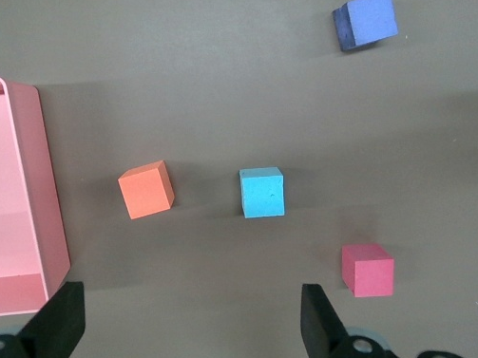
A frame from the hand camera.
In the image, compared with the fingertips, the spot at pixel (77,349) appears lower.
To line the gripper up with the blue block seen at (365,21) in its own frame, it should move 20.5cm to the right and 20.8cm up.
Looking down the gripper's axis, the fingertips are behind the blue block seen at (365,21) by 34.0cm.
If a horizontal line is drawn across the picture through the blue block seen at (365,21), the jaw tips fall below it.
